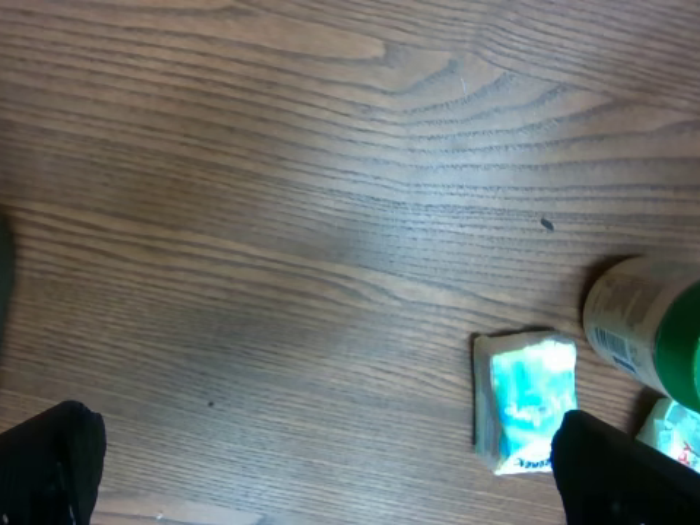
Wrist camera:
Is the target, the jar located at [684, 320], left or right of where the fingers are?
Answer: right
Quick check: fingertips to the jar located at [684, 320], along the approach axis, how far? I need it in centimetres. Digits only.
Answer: 9.9
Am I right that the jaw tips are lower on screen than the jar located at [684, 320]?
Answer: yes
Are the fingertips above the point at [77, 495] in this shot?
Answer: yes
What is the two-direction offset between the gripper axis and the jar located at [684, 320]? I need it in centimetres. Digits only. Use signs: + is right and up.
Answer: [15.4, -3.8]
